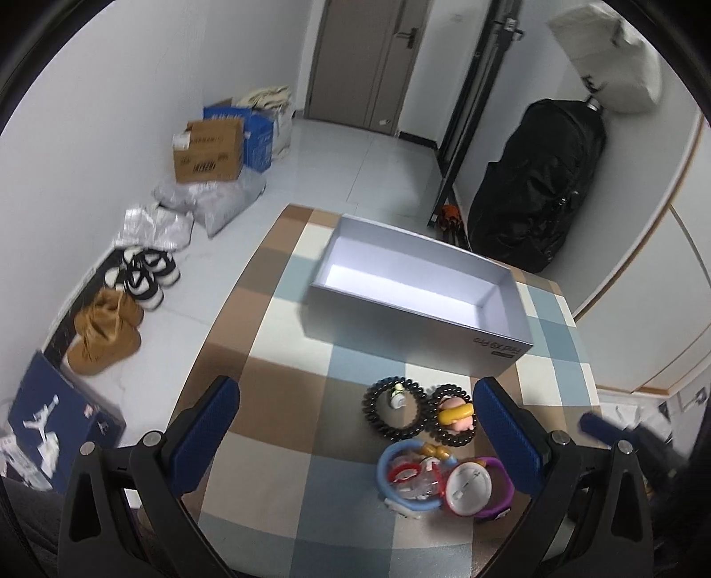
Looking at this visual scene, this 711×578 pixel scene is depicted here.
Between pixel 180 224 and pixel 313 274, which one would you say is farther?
pixel 180 224

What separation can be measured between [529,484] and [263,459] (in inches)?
6.13

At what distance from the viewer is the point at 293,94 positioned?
1.80m

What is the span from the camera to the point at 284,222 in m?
0.31

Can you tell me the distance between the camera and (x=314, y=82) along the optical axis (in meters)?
1.78

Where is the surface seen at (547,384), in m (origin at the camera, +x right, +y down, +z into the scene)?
(0.209, 0.088, 0.233)

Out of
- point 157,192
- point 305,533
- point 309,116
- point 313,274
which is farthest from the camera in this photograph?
point 309,116

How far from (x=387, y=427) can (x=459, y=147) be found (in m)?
1.02

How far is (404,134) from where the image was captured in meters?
2.07

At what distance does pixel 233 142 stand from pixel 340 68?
1.67 metres

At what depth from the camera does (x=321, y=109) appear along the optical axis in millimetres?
1973

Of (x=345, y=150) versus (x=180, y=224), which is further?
(x=345, y=150)

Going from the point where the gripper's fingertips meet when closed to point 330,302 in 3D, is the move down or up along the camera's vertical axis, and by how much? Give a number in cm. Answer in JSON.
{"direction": "up", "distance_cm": 3.5}

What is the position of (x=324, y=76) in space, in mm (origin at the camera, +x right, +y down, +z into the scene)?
(-259, -1926, 1726)

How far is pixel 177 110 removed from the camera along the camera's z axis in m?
0.69

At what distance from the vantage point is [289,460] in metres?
0.16

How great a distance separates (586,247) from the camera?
38.9 centimetres

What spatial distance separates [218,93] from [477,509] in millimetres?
1558

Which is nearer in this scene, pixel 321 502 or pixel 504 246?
pixel 321 502

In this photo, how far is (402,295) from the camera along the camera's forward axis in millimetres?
273

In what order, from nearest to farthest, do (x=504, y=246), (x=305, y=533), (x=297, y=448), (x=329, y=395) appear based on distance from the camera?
(x=305, y=533)
(x=297, y=448)
(x=329, y=395)
(x=504, y=246)

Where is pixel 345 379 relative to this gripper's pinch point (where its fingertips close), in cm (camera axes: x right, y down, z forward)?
(-0.7, 2.4, 7.4)

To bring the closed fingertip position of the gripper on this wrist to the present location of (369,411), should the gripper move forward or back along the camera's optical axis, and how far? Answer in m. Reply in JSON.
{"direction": "forward", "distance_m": 0.056}

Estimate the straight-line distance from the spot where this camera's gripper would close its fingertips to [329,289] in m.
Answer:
0.07

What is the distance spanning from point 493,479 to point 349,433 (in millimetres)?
124

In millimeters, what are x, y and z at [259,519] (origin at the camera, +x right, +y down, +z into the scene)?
(-60, 135, 124)

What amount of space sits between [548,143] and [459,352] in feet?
1.52
